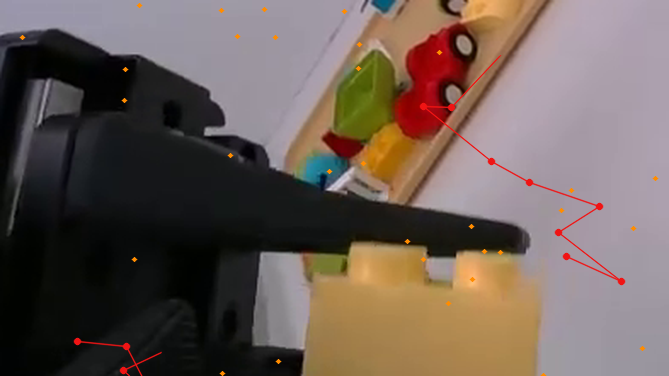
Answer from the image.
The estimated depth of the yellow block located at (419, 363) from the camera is nine centimetres.
